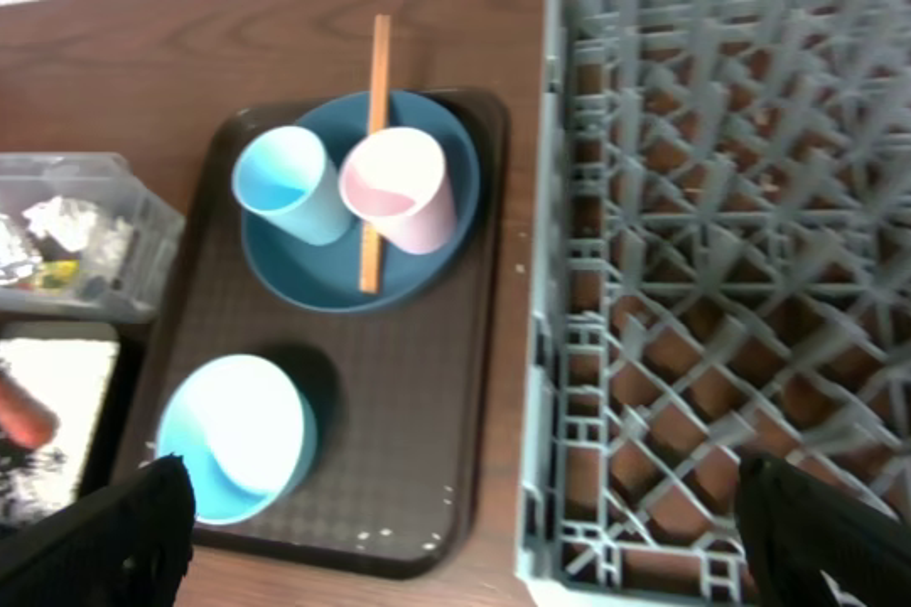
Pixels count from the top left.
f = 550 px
Without moving the pink cup at (395, 179), would the gripper need to be moved left to get in line with it?
A) No
B) Yes
B) Yes
Would the blue plate at (309, 272) have to move left to line up with the gripper?
A) Yes
B) No
B) No
With respect to the pink cup at (395, 179), what is the relative position of the light blue cup at (282, 171) along the camera's left/right, up/down and forward/back axes?
A) 0.095 meters to the left, then 0.011 meters up, then 0.019 meters forward
B) 0.095 meters to the right, then 0.011 meters up, then 0.019 meters forward
A) 0.095 meters to the left, then 0.011 meters up, then 0.019 meters forward
